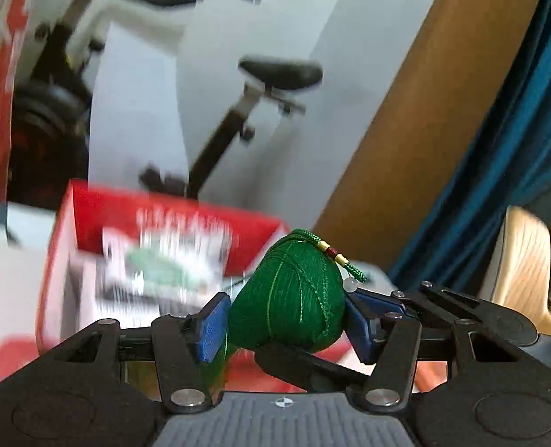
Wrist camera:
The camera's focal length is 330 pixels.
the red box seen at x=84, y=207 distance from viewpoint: 0.364 metres
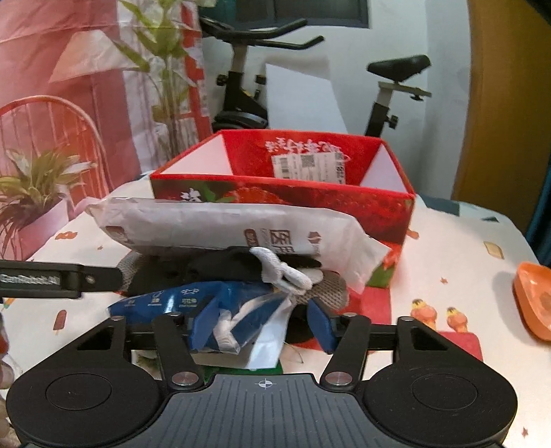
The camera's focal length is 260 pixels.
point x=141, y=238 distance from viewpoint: 0.231 metres
